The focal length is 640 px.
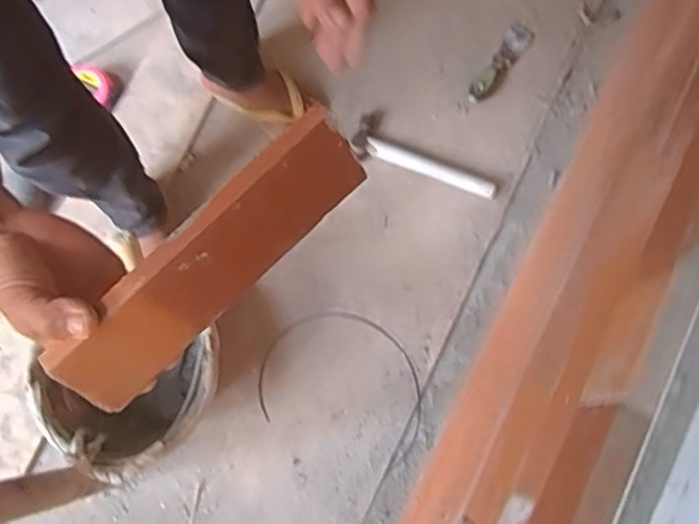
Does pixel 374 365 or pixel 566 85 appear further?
pixel 566 85

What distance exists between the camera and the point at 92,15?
1163 millimetres

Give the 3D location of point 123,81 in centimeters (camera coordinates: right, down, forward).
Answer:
(-39.7, -31.8, 112.0)

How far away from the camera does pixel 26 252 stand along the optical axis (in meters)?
0.412

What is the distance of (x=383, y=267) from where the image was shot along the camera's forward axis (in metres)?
1.034

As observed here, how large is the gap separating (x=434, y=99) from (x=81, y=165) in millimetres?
610

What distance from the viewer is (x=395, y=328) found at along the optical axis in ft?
3.301

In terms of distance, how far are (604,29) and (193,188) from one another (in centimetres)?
79.6

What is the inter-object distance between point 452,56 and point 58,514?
975 mm

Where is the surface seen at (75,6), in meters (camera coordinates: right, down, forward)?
(-0.501, -0.467, 1.163)

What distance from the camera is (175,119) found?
109.6 cm

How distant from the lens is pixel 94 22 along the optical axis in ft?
3.812

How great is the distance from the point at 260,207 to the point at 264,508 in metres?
0.653

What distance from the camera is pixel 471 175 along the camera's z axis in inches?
41.22

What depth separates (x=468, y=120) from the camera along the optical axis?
3.582 ft

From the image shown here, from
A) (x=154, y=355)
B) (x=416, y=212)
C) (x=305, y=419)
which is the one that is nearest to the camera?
(x=154, y=355)

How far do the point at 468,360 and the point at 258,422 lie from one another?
0.336 metres

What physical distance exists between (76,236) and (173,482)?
0.612m

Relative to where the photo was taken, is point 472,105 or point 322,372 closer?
point 322,372

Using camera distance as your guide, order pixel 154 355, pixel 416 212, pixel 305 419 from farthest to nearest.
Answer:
pixel 416 212, pixel 305 419, pixel 154 355

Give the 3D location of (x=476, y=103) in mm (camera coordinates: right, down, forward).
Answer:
(217, -272, 1091)

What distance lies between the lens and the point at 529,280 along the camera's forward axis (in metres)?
1.015
